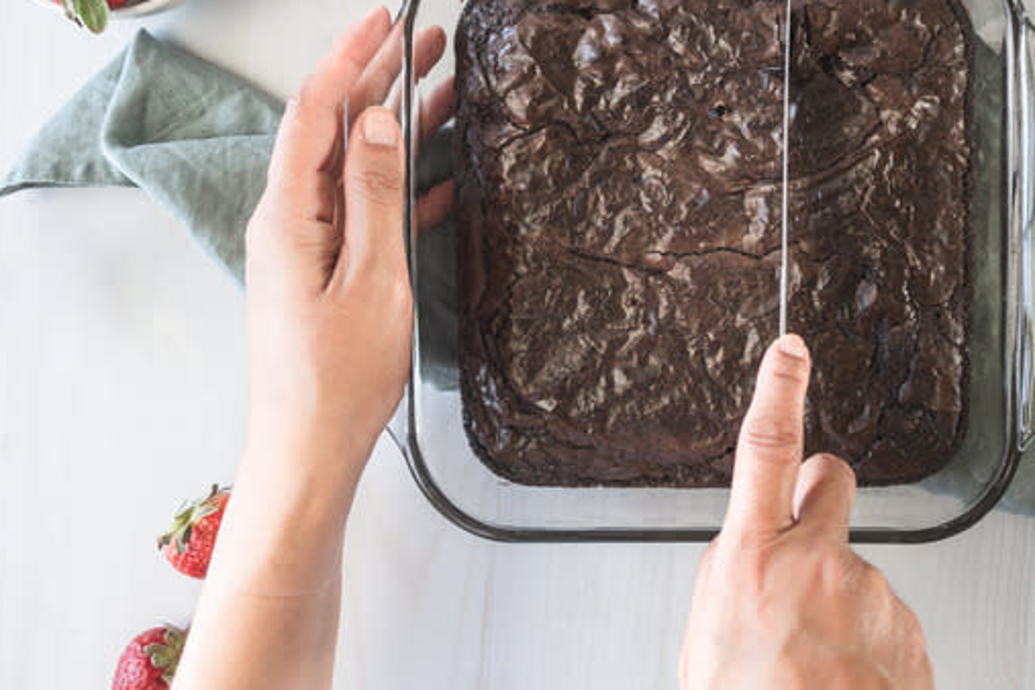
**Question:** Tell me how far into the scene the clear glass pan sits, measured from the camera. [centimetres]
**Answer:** The depth of the clear glass pan is 47.1 centimeters.

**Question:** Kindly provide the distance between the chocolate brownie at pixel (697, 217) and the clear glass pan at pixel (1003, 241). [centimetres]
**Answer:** The distance of the chocolate brownie at pixel (697, 217) from the clear glass pan at pixel (1003, 241) is about 10.9 centimeters.

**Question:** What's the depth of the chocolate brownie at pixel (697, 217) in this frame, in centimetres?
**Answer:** The scene depth at the chocolate brownie at pixel (697, 217) is 46.0 centimeters.

